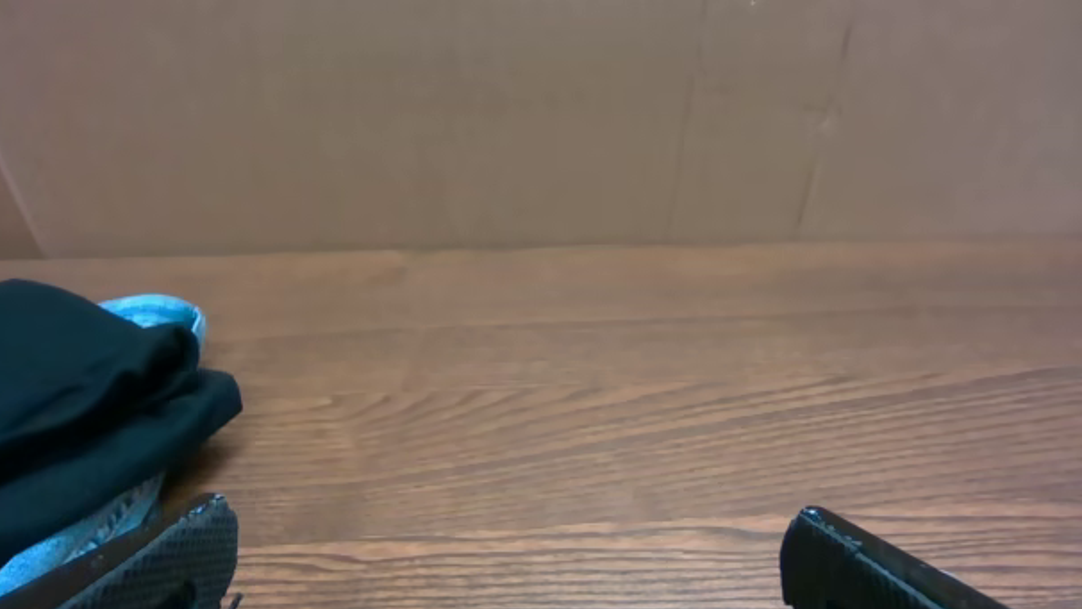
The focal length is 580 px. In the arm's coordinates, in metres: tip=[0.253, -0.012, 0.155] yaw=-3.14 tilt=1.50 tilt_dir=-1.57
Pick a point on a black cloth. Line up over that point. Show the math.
Black cloth: pixel (81, 399)
Going straight down, the gripper lands: below the image
Error right in the image: about -0.190 m
Error up in the image: about 0.134 m
Image right, in the arm's axes = (cos(yaw), sin(yaw)) = (cos(-3.14), sin(-3.14)) = (-1.000, -0.002)
Image up, in the arm's axes = (-sin(yaw), cos(yaw)) = (0.002, -1.000)
Move = error right * image right + error up * image up = -0.190 * (-1.000, -0.002) + 0.134 * (0.002, -1.000) = (0.190, -0.134) m
Target = tip + move = (0.253, -0.012) + (0.190, -0.134) = (0.443, -0.146) m
Distance to move = sqrt(0.190^2 + (-0.134)^2) = 0.232 m
Lined up before the move (within 0.02 m)? 0.232 >= 0.02, so no
